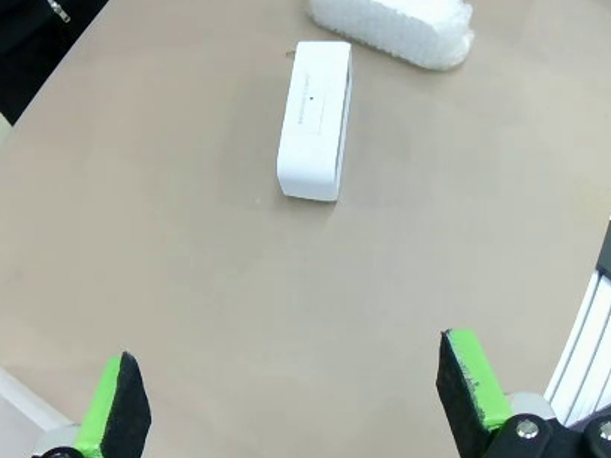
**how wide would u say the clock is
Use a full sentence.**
The physical width of the clock comes out to 5.2 cm.

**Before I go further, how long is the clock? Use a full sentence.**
The true length of the clock, not its pixel size, is 14.0 cm.

